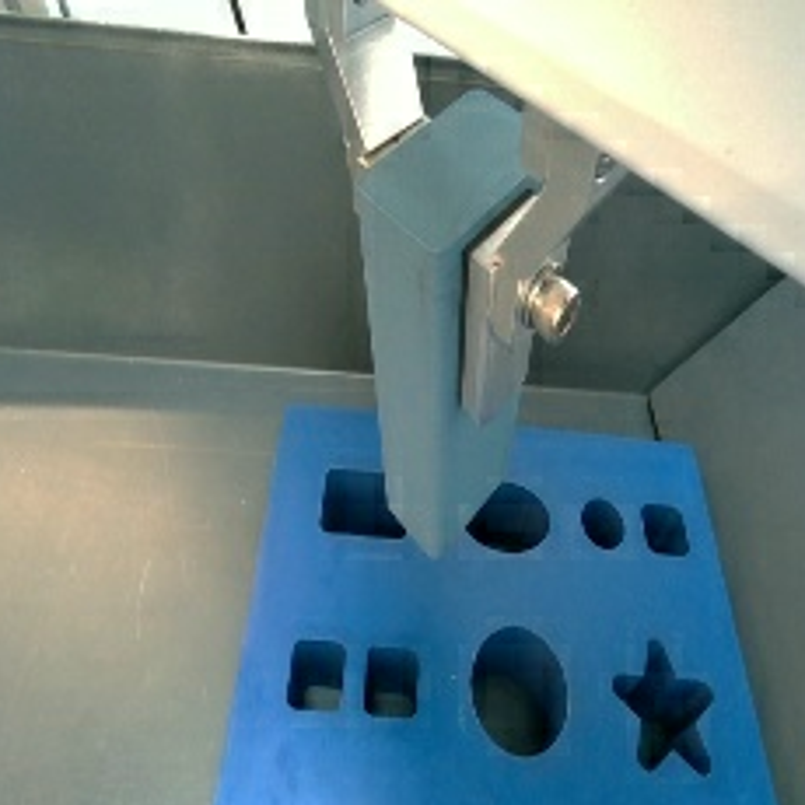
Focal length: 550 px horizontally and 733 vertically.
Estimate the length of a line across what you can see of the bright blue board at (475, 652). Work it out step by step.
Physical size ≈ 22.7 cm
Opposite edges: (243, 652), (736, 652)
Size in the image = 736 − 243 = 493 px
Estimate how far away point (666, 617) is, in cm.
26.1
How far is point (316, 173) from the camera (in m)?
0.315
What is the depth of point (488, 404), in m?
0.140
